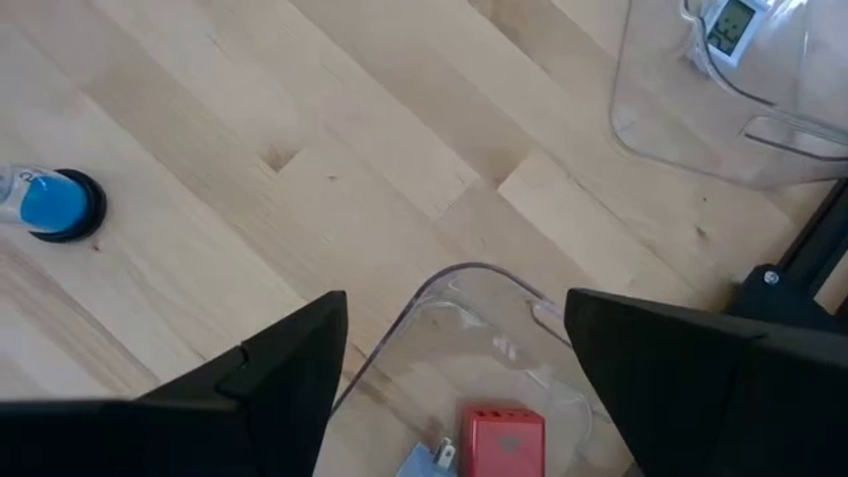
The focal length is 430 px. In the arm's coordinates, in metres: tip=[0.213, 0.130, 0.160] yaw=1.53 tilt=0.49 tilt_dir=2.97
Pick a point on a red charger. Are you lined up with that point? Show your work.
Red charger: at (501, 452)
Where the gripper would land: (419, 300)
Gap right in the picture ≈ 0.048 m
Gap up in the picture ≈ -0.088 m
Picture right, in the arm's axes = (cos(yaw), sin(yaw)) = (cos(1.53), sin(1.53)) = (0.041, 0.999)
Picture up, in the arm's axes = (-sin(yaw), cos(yaw)) = (-0.999, 0.041)
Move = gap right × picture right + gap up × picture up = 0.048 × (0.041, 0.999) + (-0.088) × (-0.999, 0.041) = (0.090, 0.044) m
New position = tip + move = (0.213, 0.130) + (0.090, 0.044) = (0.303, 0.174) m
Distance to move = √(0.090² + 0.044²) = 0.100 m
Lined up (within 0.02 m)? 0.100 ≥ 0.02, so no
